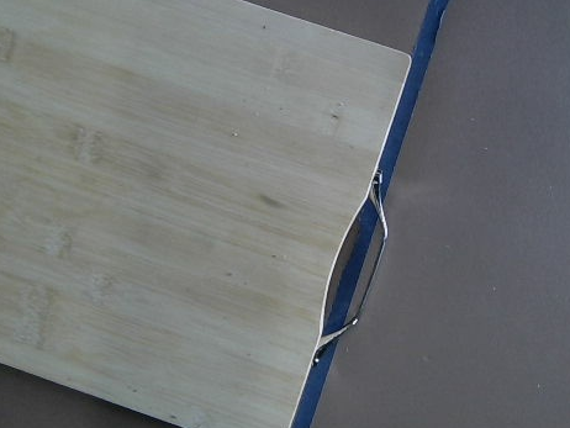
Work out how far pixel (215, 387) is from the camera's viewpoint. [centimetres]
33.5

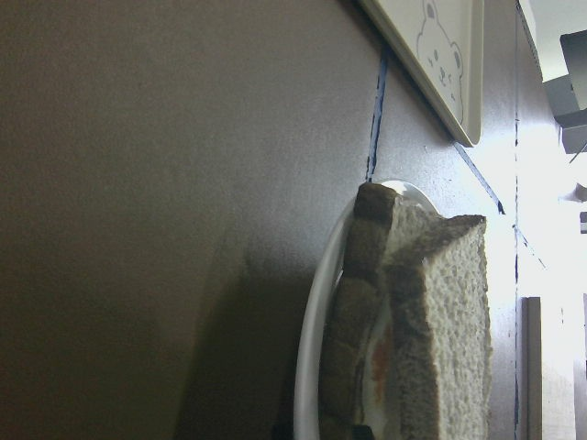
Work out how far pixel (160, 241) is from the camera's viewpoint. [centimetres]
14.5

